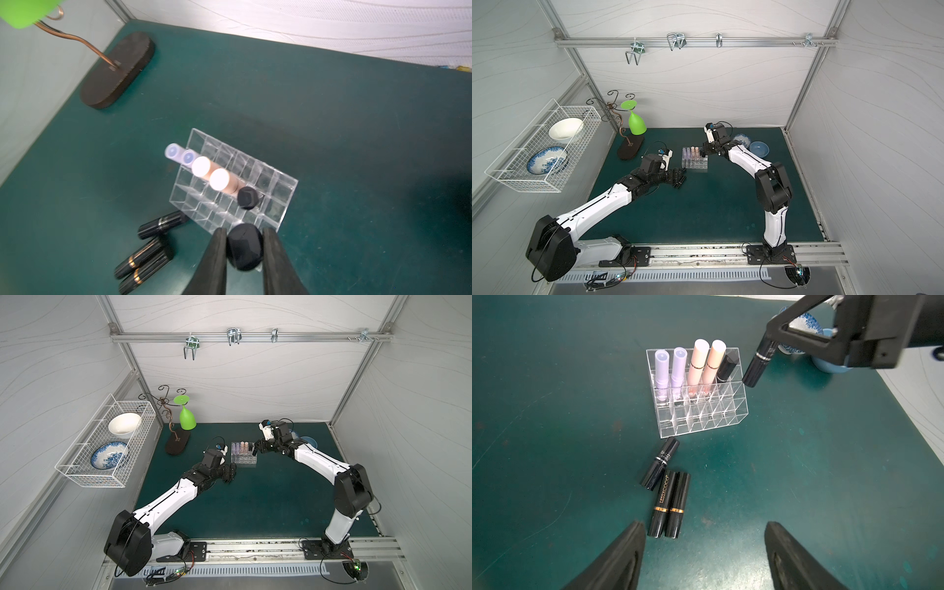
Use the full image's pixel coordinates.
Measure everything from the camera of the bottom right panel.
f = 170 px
Question: to reach the tilted lipstick at (758, 366) the gripper should move how much each direction in its frame
Measure in mm. Use a full sentence.
Answer: The TCP reaches the tilted lipstick at (758, 366) after a tool-frame translation of 62 millimeters right, 71 millimeters up and 148 millimeters forward.

Question: How deep is the single lipstick at (659, 465) relative to the fingertips, in the gripper's pointing direction? Measure in mm. Use a full sentence.
Answer: The forward offset of the single lipstick at (659, 465) from the gripper's fingertips along the gripper's axis is 129 millimeters.

Question: Left or right of the gripper: the single lipstick at (659, 465)? Use a full sentence.
Answer: With respect to the fingers, the single lipstick at (659, 465) is located on the left.

